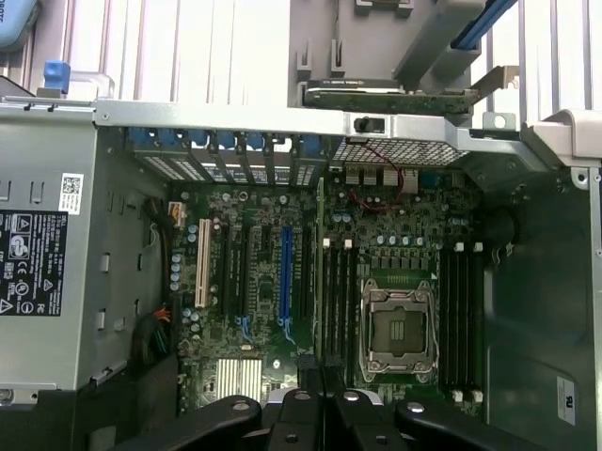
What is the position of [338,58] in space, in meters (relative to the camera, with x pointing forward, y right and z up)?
(0.390, 0.040, 0.182)

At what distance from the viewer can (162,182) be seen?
0.358 metres

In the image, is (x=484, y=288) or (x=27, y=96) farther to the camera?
(x=484, y=288)

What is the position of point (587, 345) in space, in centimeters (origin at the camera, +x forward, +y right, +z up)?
(24.4, 19.1, -7.7)

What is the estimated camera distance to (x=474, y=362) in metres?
0.375

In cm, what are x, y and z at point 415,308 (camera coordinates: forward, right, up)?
(37.3, 11.6, -8.0)

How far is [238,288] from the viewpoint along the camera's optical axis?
14.59 inches

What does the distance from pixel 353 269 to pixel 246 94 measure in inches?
8.80

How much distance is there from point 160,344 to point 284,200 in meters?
0.180

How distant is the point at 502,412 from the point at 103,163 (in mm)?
398

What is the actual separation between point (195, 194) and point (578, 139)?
1.060 feet

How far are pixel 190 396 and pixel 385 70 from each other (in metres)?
0.401

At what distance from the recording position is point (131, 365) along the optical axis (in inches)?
11.34

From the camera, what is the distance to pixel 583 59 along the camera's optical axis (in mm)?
437

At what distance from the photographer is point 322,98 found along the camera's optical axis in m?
0.343

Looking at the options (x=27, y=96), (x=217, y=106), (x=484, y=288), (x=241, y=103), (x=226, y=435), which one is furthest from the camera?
(x=241, y=103)

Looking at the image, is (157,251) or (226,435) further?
(157,251)

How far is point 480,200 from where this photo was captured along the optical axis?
394 mm

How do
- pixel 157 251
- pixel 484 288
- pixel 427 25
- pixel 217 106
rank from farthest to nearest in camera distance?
pixel 484 288, pixel 157 251, pixel 427 25, pixel 217 106

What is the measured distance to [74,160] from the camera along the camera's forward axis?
0.756 ft

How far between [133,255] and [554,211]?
334 mm

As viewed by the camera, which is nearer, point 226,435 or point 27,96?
point 226,435

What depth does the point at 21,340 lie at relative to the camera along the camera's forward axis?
8.68 inches
